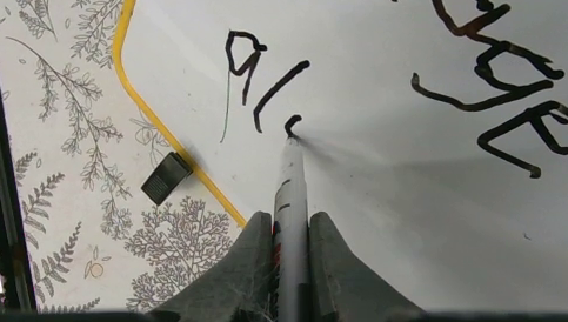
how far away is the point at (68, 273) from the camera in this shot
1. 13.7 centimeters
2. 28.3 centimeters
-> 2
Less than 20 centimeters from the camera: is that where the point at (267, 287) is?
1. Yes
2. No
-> 1
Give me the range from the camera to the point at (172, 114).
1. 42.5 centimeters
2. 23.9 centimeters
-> 2
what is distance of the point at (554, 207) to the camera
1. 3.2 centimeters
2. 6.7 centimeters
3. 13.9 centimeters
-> 3
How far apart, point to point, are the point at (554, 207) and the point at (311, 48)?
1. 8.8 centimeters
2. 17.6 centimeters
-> 1
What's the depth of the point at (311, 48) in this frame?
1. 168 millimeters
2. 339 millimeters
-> 1
